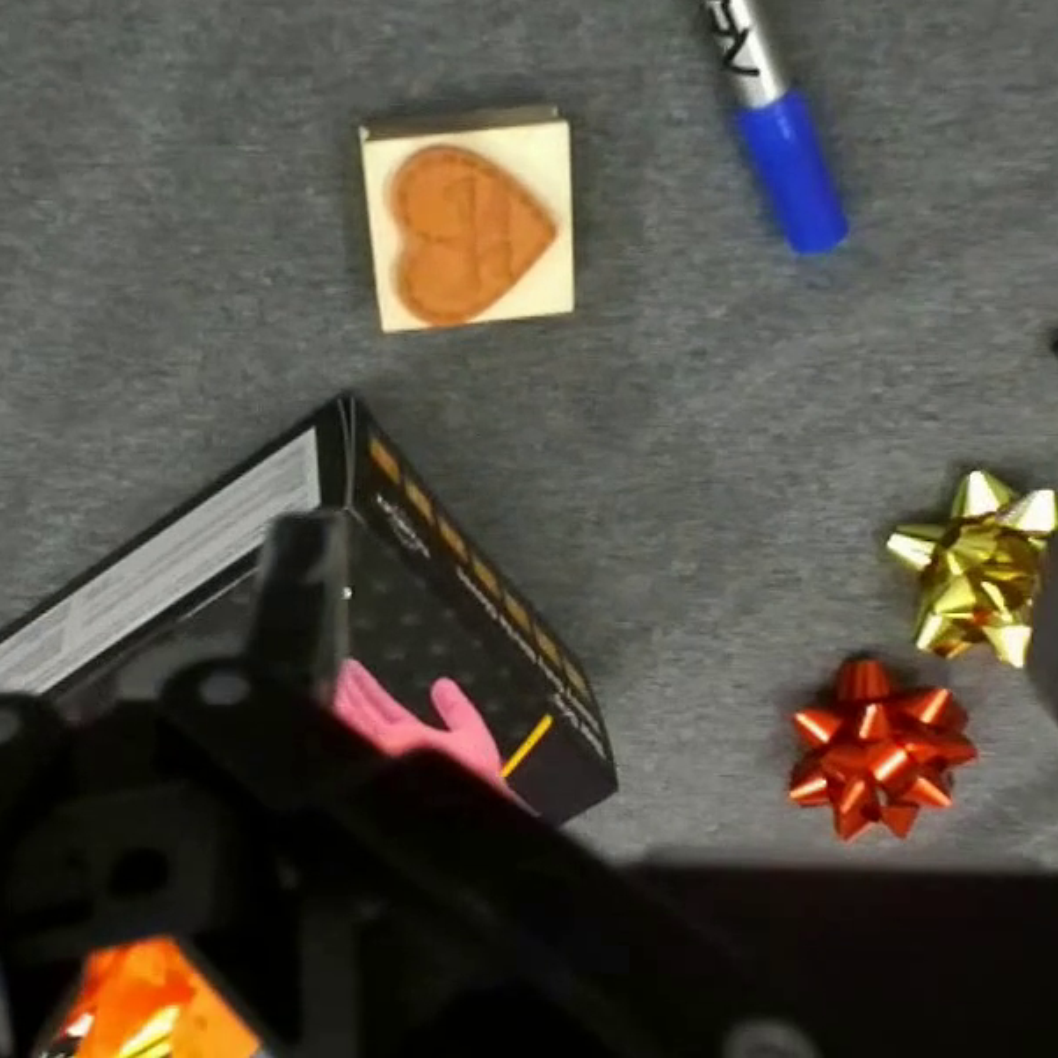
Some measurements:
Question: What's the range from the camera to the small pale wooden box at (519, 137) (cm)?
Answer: About 32.3 cm.

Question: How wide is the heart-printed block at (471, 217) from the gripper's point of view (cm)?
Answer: About 4.2 cm.

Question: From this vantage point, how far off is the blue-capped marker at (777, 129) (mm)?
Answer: About 330 mm.

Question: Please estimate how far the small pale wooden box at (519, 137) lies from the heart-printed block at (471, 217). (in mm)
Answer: About 23 mm.

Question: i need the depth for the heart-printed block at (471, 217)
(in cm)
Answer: About 32.7 cm.

